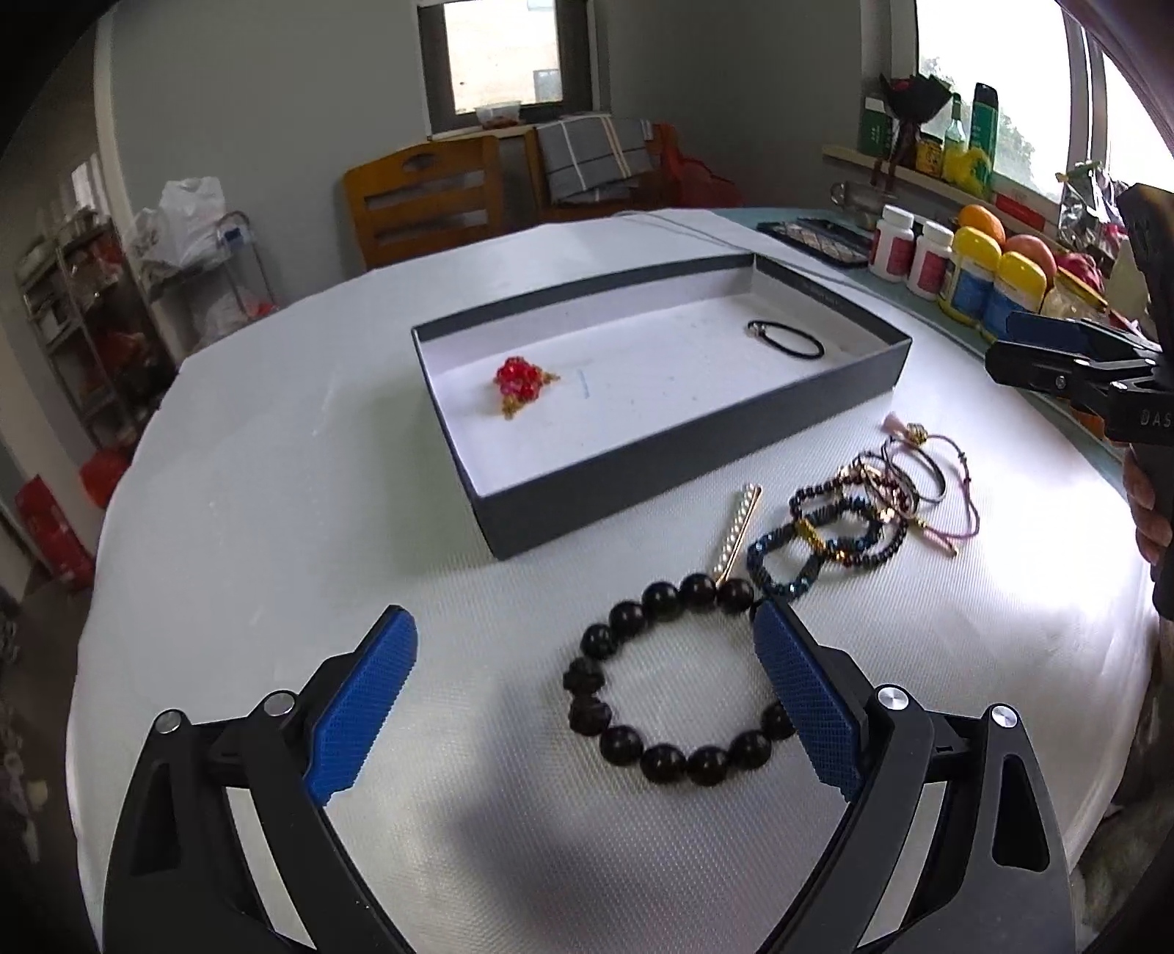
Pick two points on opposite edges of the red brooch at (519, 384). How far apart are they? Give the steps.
Physical size ≈ 2.8 cm
Edge pixels: (502, 366), (534, 400)
Apparent size = √((534 − 502)² + (400 − 366)²) = 47 px
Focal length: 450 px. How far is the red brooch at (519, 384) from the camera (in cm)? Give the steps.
Depth = focal length × physical size / apparent size = 450 × 2.8 / 47 = 26.8 cm
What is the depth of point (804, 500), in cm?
20.2
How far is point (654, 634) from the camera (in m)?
0.16
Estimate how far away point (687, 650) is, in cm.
15.8
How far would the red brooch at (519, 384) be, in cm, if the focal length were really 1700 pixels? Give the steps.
Depth = focal length × physical size / apparent size = 1700 × 2.8 / 47 = 101.3 cm
